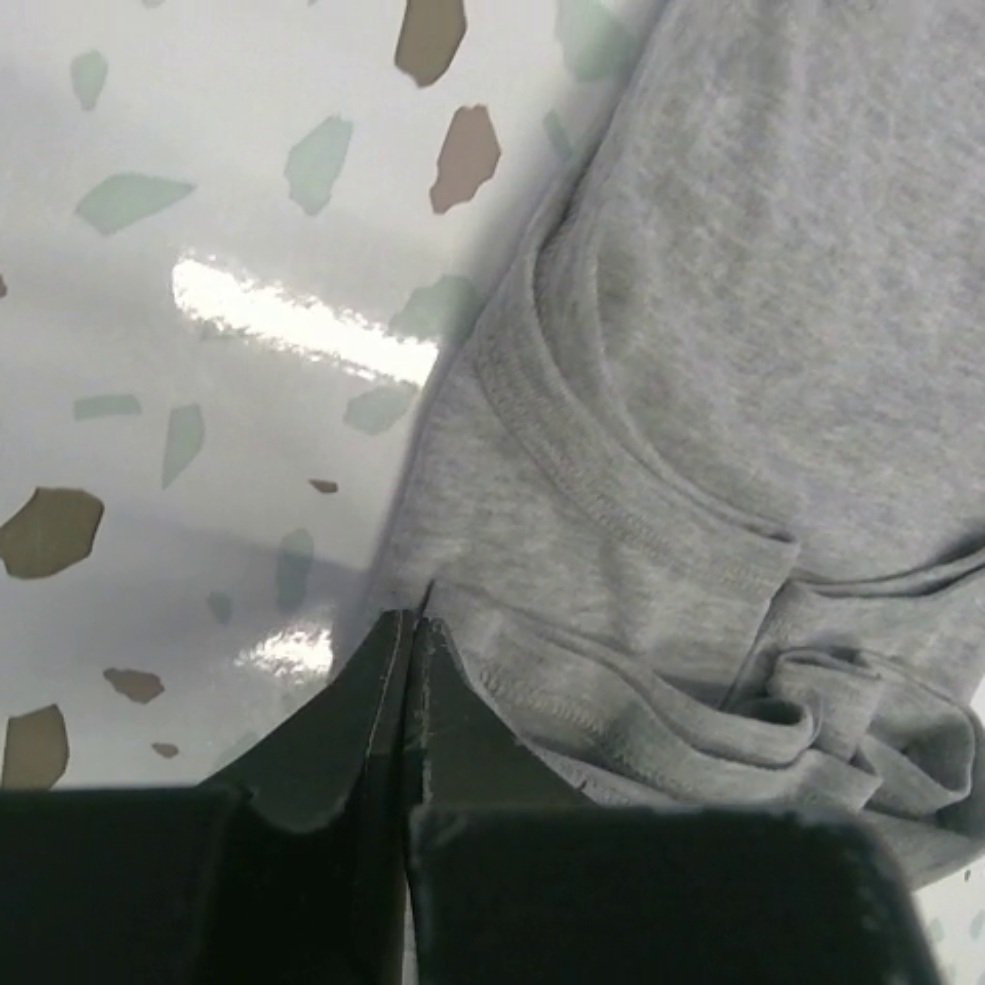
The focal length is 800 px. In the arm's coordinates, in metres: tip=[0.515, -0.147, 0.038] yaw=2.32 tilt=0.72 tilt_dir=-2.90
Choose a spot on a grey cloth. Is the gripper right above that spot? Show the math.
Grey cloth: pixel (762, 431)
Spot straight below the gripper: (379, 596)
Gap right in the picture: about 0.099 m
Gap up in the picture: about 0.030 m
Picture right, in the arm's axes = (cos(yaw), sin(yaw)) = (cos(2.32), sin(2.32)) = (-0.681, 0.732)
Picture up, in the arm's axes = (-sin(yaw), cos(yaw)) = (-0.732, -0.681)
Move = gap right * picture right + gap up * picture up = 0.099 * (-0.681, 0.732) + 0.030 * (-0.732, -0.681) = (-0.089, 0.052) m
New position = tip + move = (0.515, -0.147) + (-0.089, 0.052) = (0.426, -0.095) m
Length of the move = sqrt((-0.089)^2 + 0.052^2) = 0.103 m
Lined up (within 0.02 m)? 0.103 >= 0.02, so no
